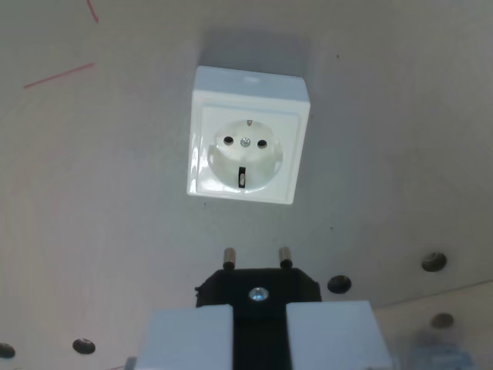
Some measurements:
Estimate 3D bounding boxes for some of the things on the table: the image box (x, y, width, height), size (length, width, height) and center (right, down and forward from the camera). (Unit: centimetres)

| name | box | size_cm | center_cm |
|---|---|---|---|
| white electrical socket | [187, 66, 123, 138] | [6.1, 5.9, 5.3] | [-0.1, -3.1, 26.8] |

